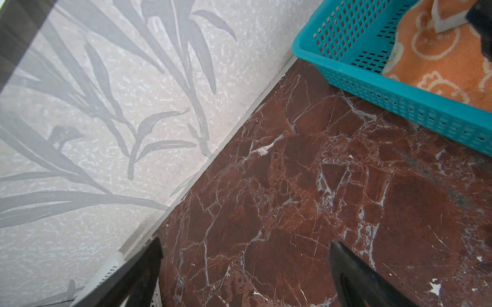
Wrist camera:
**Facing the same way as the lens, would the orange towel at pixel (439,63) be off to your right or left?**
right

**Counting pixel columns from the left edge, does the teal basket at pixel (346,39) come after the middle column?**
yes

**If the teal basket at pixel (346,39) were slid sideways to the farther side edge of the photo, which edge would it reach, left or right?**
left

